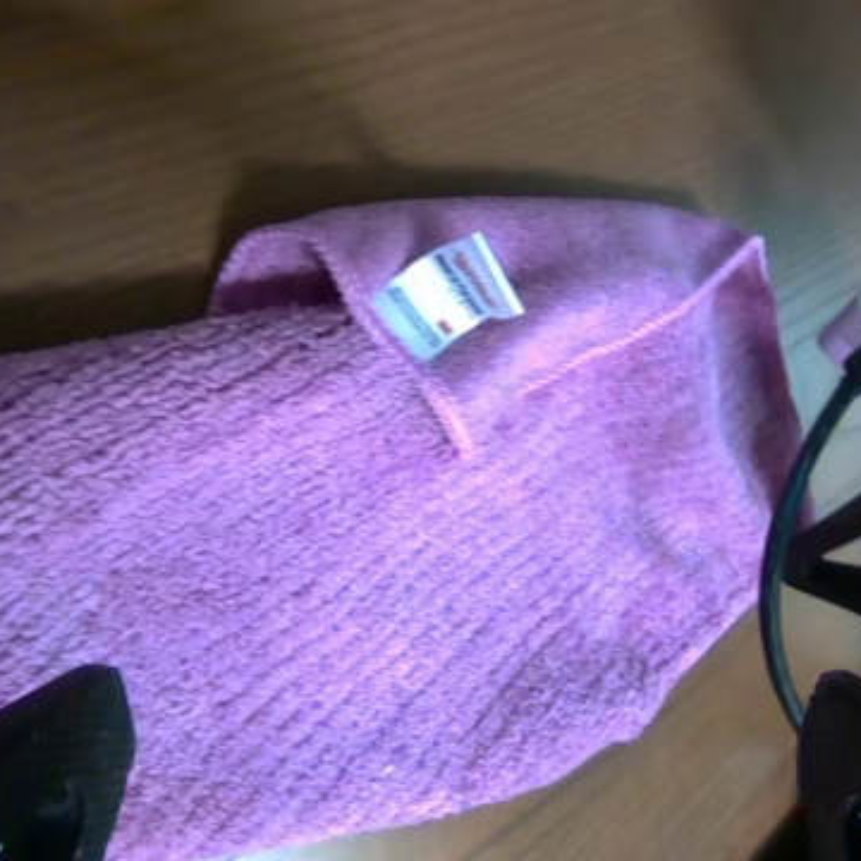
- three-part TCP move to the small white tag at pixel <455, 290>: 0.0 cm to the right / 2.3 cm up / 10.4 cm forward
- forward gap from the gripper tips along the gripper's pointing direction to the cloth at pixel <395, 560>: 9.5 cm
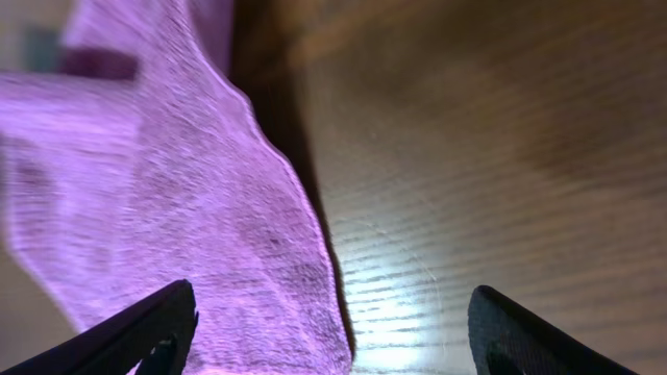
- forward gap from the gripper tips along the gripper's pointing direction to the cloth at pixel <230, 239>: 9.2 cm
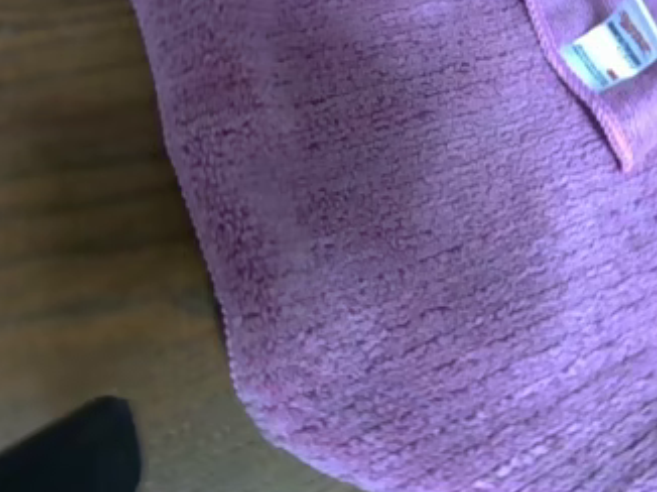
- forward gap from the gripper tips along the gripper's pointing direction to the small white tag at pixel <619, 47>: 15.7 cm
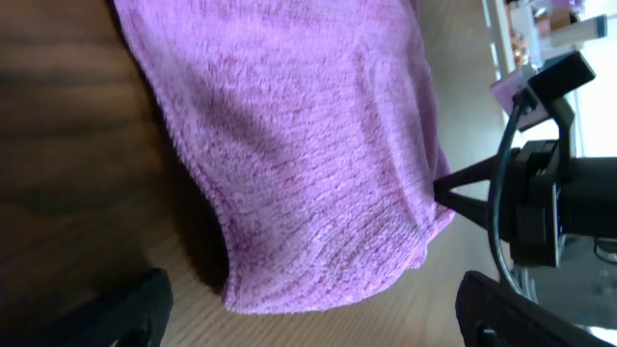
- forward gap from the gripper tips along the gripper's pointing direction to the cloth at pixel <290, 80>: 8.9 cm
